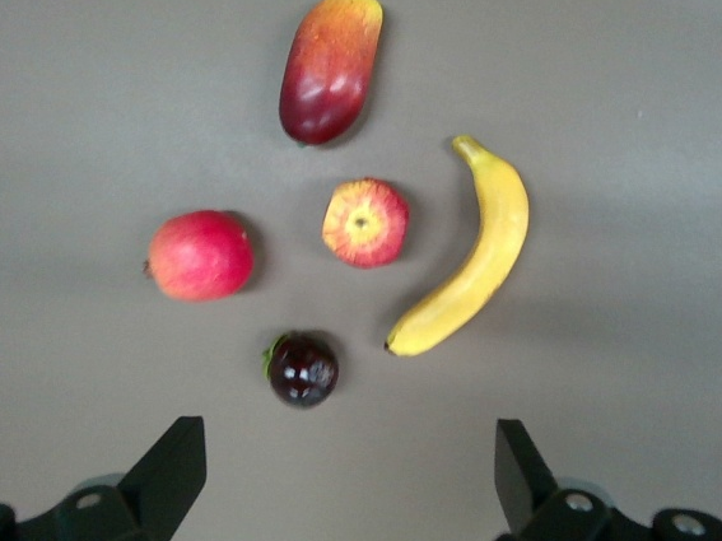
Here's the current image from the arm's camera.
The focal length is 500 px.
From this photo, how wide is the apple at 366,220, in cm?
6.1cm

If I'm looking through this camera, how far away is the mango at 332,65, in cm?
35.9cm

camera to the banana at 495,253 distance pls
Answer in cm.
38.8cm

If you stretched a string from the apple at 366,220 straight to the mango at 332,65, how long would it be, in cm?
11.6cm

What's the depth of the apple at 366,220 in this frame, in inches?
14.5in

